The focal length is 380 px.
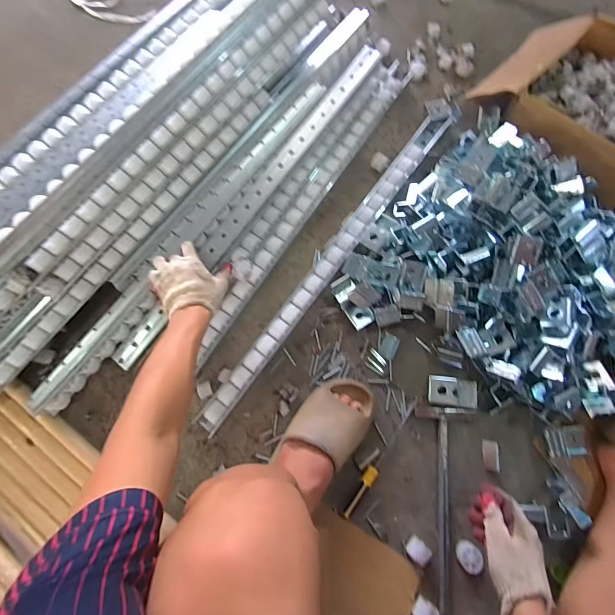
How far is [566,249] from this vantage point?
0.635m

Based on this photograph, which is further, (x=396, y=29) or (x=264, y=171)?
(x=396, y=29)

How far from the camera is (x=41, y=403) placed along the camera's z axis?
0.662 m

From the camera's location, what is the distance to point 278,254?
2.461ft

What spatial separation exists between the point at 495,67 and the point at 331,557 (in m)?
1.048

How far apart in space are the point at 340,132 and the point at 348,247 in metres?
0.266

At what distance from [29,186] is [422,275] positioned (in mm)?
757

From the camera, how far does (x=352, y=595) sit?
2.111ft

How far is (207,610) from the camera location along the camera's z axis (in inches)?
9.11

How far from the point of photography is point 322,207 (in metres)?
0.806

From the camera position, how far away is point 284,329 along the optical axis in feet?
2.345

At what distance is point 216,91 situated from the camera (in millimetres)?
672

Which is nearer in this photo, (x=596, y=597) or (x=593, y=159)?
(x=596, y=597)

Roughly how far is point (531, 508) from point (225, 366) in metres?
0.564

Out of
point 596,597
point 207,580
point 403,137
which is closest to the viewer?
point 207,580

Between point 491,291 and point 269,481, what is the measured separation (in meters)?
0.501

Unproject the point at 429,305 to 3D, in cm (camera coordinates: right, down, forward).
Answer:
(23.0, -1.0, 71.0)

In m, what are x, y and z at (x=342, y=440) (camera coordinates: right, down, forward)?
(0.057, 0.205, 0.630)

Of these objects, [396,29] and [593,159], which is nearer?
[593,159]

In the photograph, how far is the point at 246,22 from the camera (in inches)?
26.49

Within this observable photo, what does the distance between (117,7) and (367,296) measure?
1.055 metres

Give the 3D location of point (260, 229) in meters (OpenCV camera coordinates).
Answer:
(-0.093, -0.163, 0.750)

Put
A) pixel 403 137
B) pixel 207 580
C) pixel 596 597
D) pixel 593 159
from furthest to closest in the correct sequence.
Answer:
pixel 403 137
pixel 593 159
pixel 596 597
pixel 207 580
